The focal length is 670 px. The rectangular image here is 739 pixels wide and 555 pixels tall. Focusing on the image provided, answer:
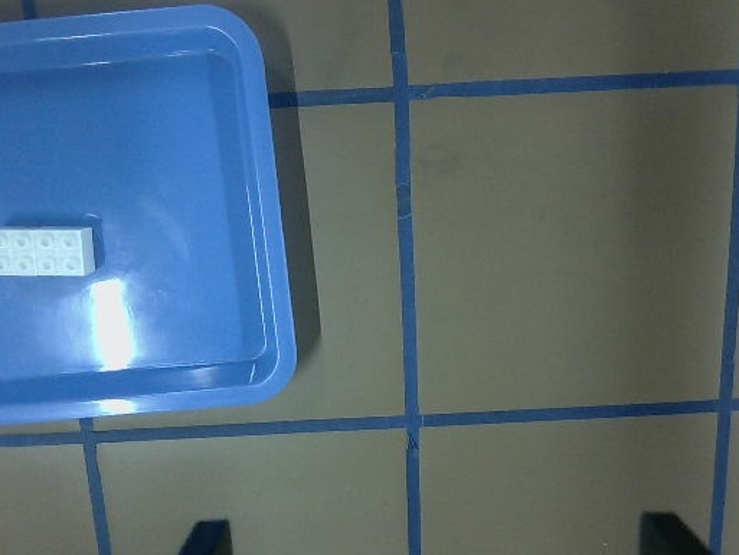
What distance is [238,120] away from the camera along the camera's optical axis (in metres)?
0.463

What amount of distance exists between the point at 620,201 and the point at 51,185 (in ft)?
1.325

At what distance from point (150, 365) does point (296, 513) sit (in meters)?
0.161

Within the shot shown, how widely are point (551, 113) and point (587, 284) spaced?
0.127 m

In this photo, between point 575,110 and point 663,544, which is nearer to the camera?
point 663,544

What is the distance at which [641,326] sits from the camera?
0.491 metres

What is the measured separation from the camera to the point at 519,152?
46.8cm

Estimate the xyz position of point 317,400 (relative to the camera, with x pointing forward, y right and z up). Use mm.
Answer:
(505, -39, -93)

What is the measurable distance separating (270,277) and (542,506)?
28.0 centimetres

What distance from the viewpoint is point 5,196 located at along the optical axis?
1.566ft

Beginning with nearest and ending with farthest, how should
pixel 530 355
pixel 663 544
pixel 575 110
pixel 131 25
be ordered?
pixel 663 544, pixel 131 25, pixel 575 110, pixel 530 355

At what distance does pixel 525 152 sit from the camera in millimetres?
468

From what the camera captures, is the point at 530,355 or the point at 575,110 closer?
the point at 575,110

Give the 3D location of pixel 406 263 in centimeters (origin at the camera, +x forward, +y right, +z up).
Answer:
(48.4, 2.7, 1.0)

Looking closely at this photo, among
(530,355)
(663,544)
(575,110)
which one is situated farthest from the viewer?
(530,355)

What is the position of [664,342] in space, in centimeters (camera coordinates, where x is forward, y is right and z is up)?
(49.4, 22.2, -4.9)

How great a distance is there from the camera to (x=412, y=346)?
0.496 metres

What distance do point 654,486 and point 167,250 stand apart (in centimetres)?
41.4

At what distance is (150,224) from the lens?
479 millimetres

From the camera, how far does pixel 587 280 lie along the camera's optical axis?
48.5cm

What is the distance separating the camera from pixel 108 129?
467 millimetres

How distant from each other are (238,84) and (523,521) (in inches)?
15.42

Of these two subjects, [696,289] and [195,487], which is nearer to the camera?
[696,289]
